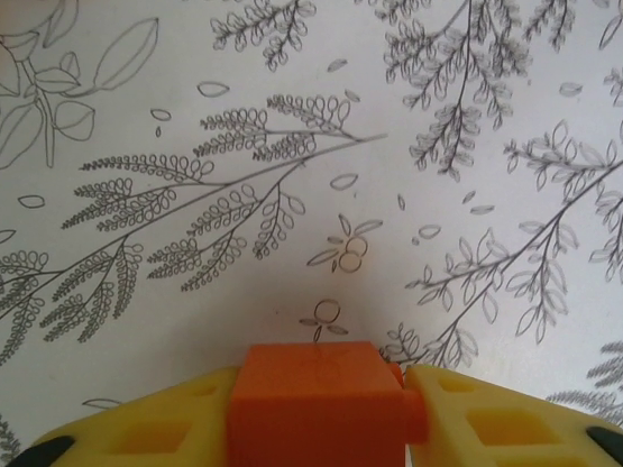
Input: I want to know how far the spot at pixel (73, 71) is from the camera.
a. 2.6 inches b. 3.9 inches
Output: b
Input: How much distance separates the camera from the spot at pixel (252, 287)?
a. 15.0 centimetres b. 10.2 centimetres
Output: b
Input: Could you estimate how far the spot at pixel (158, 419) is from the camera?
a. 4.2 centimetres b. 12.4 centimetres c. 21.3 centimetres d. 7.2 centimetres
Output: d
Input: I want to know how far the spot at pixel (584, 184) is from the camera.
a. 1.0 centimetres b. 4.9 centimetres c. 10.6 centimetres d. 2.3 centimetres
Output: c
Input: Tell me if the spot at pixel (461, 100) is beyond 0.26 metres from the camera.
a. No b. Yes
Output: a
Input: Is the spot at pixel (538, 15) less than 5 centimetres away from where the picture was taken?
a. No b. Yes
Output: a
